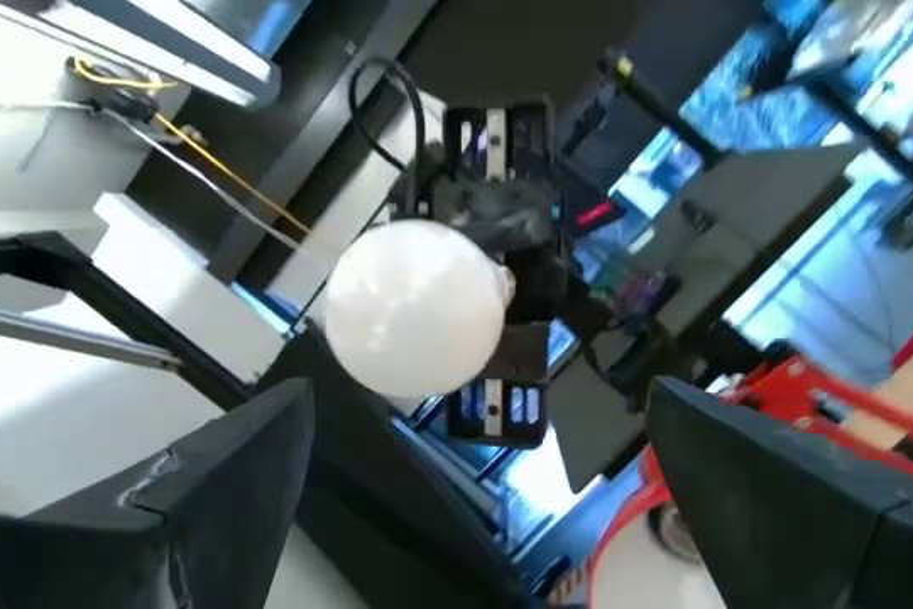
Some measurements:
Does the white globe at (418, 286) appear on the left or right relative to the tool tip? From what I can see, left.
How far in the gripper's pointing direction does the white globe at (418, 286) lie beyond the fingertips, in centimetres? Approximately 5.7cm.
